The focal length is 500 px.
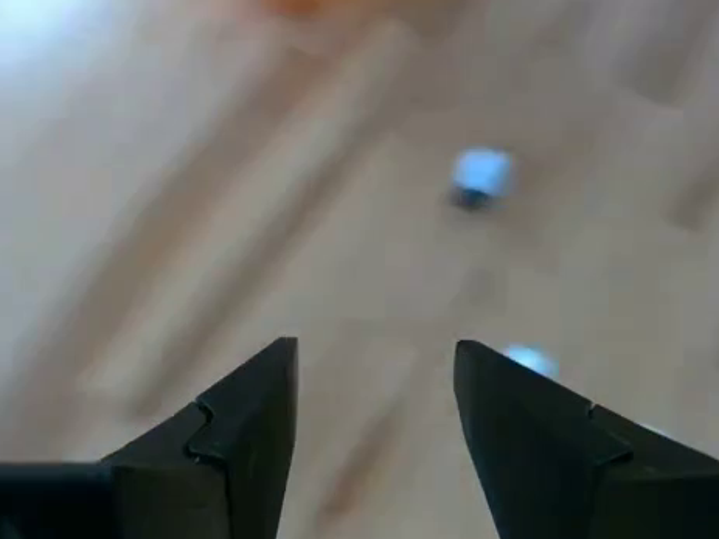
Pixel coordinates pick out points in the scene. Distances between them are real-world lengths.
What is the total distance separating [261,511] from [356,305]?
0.200 metres

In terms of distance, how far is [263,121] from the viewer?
0.988 feet

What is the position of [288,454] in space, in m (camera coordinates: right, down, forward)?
(-0.013, 0.035, 0.093)

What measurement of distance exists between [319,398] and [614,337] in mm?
158

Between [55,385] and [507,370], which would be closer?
[507,370]

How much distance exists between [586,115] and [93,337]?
30.9 centimetres

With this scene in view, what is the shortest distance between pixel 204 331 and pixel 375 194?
0.122 m

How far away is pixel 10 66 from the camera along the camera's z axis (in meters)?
0.310

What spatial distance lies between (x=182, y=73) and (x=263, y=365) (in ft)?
0.914

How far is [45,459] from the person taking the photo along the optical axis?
249 millimetres

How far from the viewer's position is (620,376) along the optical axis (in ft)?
0.864

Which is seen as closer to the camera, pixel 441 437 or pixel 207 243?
pixel 441 437

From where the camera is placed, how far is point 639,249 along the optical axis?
28.2 centimetres

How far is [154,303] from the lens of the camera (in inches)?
10.68

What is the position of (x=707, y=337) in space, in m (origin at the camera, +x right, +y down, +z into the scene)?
(0.182, 0.036, 0.269)

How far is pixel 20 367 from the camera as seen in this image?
0.261 metres

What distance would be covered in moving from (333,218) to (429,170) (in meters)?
0.063

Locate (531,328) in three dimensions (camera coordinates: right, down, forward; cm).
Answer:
(9.1, 3.1, 27.0)

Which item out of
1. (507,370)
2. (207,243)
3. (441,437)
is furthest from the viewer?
(207,243)

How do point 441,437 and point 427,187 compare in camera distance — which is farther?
point 427,187

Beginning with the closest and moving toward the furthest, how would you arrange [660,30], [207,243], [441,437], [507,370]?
1. [507,370]
2. [441,437]
3. [207,243]
4. [660,30]

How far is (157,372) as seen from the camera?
0.262 metres

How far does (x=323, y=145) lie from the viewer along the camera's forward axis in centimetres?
29.7
